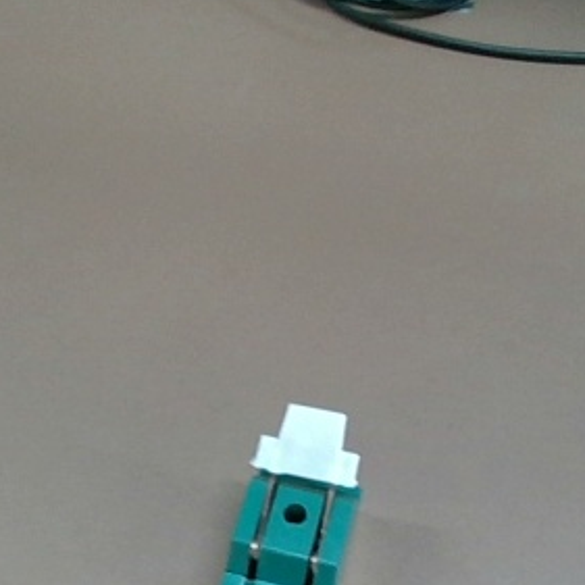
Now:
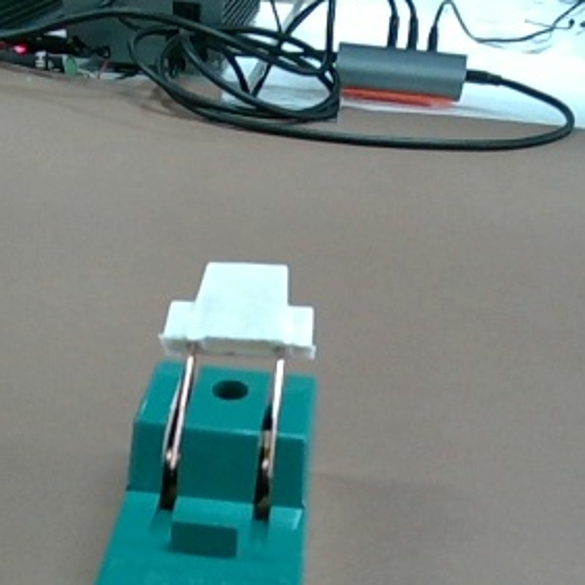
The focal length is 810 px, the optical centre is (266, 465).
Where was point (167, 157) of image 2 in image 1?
[293, 80]
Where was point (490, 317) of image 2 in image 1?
[544, 337]
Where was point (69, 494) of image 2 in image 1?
[193, 516]
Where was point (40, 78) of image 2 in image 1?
out of view
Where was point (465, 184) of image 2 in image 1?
[579, 127]
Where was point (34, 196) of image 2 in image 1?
[171, 148]
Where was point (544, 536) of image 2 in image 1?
[512, 584]
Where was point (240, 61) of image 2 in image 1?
out of view
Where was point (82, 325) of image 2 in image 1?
[207, 334]
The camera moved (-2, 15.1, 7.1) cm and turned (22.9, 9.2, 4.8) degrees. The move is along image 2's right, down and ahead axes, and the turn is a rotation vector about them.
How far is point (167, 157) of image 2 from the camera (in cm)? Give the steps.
Same point in image 1: (293, 80)
Lens distortion: small
Without the rotation = (293, 80) rotated by (-22.9, -9.2, -4.8) degrees = (148, 432)
Shift in y = 432 - 157 = 275 px
Pixels from centre = 432 - 465 = -33 px
Depth = (focal length × move down - pixels from centre × move ahead) / shift = (810 × 15.1 - (-33) × 7.1) / 275 = (12231 - (-234.3)) / 275 = 12465.3 / 275 = 45.3 cm
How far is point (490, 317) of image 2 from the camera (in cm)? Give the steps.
Same point in image 1: (544, 337)
Lens distortion: small
Without the rotation = (544, 337) rotated by (-22.9, -9.2, -4.8) degrees = (409, 647)
Shift in y = 647 - 317 = 330 px
Pixels from centre = 647 - 465 = 182 px
Depth = (focal length × move down - pixels from centre × move ahead) / shift = (810 × 15.1 - 182 × 7.1) / 330 = (12231 - 1292.2) / 330 = 10938.8 / 330 = 33.1 cm
